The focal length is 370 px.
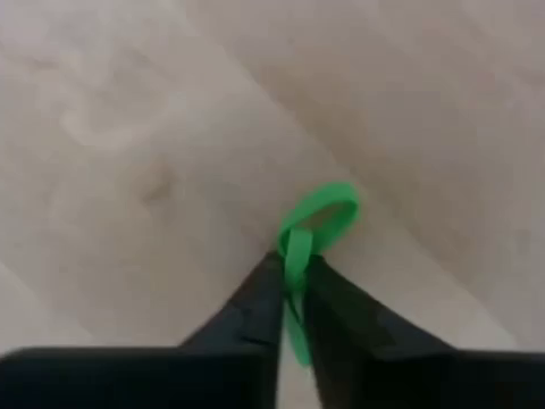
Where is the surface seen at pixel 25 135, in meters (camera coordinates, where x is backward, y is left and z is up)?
(-0.100, 0.070, 0.019)

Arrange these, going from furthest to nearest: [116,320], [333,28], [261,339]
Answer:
[116,320] > [333,28] > [261,339]

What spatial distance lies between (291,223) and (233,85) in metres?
0.039

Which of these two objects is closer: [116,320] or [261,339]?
[261,339]

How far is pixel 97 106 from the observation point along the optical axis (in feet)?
0.320

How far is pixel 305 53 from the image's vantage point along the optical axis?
9.2 cm

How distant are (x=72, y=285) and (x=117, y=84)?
0.063m

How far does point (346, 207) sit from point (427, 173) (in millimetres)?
23

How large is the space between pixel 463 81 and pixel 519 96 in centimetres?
1.4

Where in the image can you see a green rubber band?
[318, 216]

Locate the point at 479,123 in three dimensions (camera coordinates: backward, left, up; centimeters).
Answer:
(-9.4, -5.2, 2.1)

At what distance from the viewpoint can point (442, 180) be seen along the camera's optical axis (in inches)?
3.88

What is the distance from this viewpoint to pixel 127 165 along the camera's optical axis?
0.101 m

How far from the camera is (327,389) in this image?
0.085 m

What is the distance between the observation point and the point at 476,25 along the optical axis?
0.290 feet

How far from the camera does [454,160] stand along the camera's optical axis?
97mm

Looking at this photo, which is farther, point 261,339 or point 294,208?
point 294,208

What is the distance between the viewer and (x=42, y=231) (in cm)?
10.8
